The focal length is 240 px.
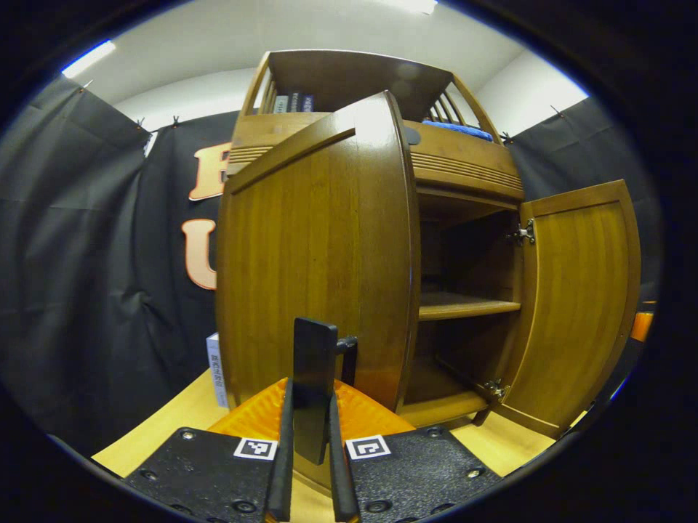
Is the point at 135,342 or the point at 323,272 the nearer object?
the point at 323,272

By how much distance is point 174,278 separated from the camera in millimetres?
781

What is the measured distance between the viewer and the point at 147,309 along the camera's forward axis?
67.5 cm

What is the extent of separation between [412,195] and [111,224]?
106.5cm

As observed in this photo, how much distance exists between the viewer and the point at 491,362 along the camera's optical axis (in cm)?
43.5

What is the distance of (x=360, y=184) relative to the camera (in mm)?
151

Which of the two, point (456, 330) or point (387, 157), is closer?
point (387, 157)

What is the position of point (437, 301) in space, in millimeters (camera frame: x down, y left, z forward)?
(94, -190, 464)

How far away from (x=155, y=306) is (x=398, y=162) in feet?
3.442

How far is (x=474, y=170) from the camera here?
14.05 inches

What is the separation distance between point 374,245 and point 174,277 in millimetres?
983

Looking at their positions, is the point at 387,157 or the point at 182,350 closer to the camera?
the point at 387,157

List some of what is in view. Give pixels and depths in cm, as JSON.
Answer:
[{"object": "white box", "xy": [216, 370], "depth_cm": 44.8}, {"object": "wooden shoe cabinet", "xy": [464, 166], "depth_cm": 35.4}]

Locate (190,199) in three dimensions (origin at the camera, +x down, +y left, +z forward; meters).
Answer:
(-0.304, 0.645, 0.775)

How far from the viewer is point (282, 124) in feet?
1.059

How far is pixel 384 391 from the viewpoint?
0.397ft

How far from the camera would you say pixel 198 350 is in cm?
81.9

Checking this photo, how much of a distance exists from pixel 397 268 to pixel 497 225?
1.565ft
